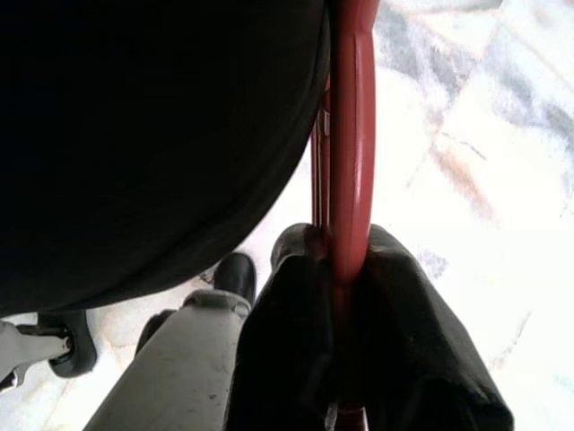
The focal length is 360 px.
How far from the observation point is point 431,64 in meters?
0.68

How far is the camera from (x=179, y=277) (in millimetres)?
181

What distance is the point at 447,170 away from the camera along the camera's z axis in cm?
66.9

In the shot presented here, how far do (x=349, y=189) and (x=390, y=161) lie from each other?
62.8cm

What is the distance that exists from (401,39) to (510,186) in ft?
1.13

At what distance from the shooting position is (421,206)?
26.10 inches

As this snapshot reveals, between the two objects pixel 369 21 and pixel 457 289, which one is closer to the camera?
pixel 369 21

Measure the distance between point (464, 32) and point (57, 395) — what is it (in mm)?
986

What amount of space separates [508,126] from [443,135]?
13.1cm

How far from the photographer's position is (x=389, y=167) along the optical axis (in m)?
0.66

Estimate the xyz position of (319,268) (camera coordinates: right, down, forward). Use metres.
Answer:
(0.006, 0.010, 0.067)

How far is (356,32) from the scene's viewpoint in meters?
0.06

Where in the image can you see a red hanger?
(352, 134)

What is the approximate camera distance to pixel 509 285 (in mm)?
669

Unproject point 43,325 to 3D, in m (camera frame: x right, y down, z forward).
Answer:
(-0.385, 0.178, 0.568)

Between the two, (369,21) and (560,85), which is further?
(560,85)

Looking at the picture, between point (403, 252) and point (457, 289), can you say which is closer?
point (403, 252)

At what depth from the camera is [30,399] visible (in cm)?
61.8
